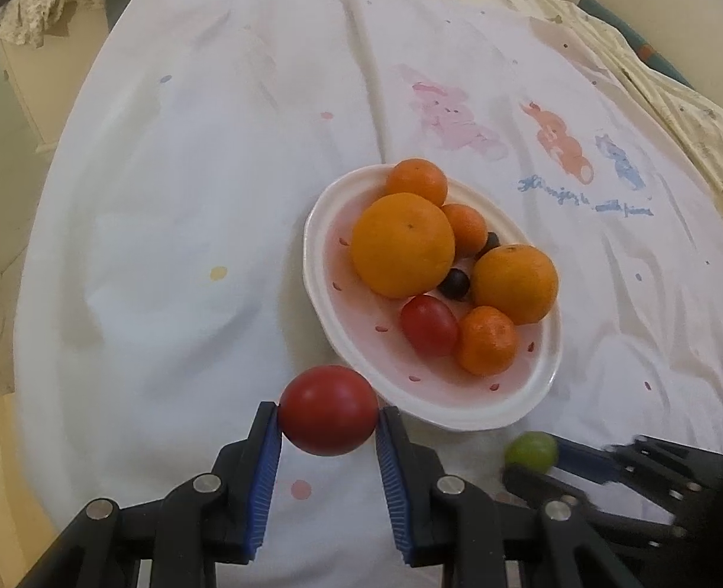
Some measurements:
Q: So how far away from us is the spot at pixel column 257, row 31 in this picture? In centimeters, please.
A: Approximately 32.8 centimeters.
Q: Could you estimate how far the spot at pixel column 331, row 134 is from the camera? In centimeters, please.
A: Approximately 27.6 centimeters.
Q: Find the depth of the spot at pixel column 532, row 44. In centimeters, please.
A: Approximately 57.9 centimeters.
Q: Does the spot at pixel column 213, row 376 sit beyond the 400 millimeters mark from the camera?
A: No.
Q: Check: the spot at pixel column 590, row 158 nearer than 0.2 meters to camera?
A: No.
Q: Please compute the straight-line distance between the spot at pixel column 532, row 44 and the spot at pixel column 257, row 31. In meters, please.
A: Approximately 0.591 meters.
